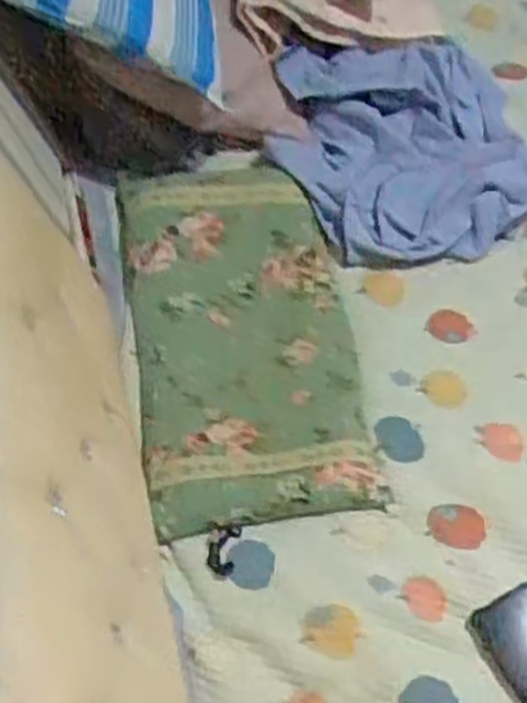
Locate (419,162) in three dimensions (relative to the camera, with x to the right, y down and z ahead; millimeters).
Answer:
(216, -253, 1206)

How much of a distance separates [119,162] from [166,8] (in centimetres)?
21.2

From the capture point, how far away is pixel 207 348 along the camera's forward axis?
105.7cm

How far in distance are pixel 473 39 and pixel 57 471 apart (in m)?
1.096

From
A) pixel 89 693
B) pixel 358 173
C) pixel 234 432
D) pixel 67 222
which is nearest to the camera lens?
pixel 89 693

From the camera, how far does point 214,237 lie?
115.2cm

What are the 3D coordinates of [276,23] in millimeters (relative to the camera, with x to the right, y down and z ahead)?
(24, -441, 1265)

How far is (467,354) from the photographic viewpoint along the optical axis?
3.556 ft

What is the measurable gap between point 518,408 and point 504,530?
0.172 meters

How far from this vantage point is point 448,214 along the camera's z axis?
116.3 cm

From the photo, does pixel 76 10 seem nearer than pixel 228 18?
Yes

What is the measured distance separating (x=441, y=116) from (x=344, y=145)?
0.146 metres

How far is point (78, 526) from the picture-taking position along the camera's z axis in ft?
2.236

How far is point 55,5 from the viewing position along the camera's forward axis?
1015mm

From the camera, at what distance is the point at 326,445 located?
0.969m

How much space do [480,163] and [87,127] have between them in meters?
0.512

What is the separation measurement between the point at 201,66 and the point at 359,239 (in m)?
0.282

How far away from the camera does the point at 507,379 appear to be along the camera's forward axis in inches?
41.60

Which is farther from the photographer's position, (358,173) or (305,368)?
(358,173)

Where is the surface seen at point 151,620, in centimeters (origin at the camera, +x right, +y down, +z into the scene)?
(-9.2, 22.5, 72.1)

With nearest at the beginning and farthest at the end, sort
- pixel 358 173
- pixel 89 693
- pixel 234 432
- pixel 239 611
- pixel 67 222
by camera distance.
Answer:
1. pixel 89 693
2. pixel 239 611
3. pixel 234 432
4. pixel 67 222
5. pixel 358 173

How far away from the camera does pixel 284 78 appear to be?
1.267 metres

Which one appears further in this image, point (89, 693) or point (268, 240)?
point (268, 240)
